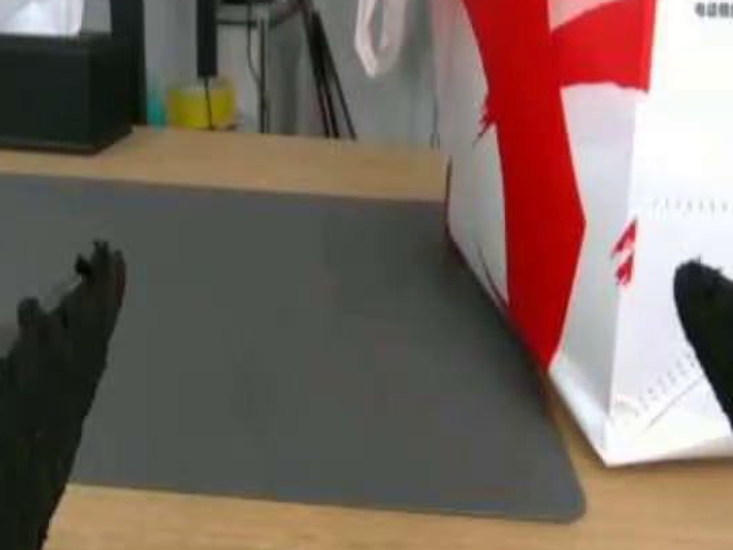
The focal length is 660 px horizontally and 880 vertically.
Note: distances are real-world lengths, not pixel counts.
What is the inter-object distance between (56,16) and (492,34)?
61.7cm

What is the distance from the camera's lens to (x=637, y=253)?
0.277 m

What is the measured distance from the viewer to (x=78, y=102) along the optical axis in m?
0.718

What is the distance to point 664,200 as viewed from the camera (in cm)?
27.2

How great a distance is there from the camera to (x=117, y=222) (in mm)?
553

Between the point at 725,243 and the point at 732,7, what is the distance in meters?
0.070

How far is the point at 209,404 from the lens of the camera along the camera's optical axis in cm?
33.2

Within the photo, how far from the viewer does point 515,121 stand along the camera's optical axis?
0.318 meters

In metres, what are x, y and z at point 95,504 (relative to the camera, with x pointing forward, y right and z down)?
(0.265, -0.110, 0.070)

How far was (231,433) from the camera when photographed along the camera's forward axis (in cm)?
31.0

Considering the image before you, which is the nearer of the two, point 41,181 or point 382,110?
point 41,181

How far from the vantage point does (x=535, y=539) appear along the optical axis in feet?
0.858

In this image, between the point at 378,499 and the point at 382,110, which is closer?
the point at 378,499

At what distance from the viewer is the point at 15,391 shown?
0.282 feet

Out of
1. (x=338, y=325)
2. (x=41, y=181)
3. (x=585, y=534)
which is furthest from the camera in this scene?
(x=41, y=181)

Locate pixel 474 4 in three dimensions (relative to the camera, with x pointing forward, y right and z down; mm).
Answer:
(335, 54, -102)

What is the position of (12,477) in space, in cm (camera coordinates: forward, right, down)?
(8.5, -4.6, 2.0)

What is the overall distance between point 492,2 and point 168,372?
0.723ft

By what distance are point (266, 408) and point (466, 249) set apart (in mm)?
151

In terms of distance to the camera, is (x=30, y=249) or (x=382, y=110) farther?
(x=382, y=110)

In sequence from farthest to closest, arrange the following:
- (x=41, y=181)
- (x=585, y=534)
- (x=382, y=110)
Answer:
(x=382, y=110), (x=41, y=181), (x=585, y=534)

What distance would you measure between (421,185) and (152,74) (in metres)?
0.631

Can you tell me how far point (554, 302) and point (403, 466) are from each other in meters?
0.092
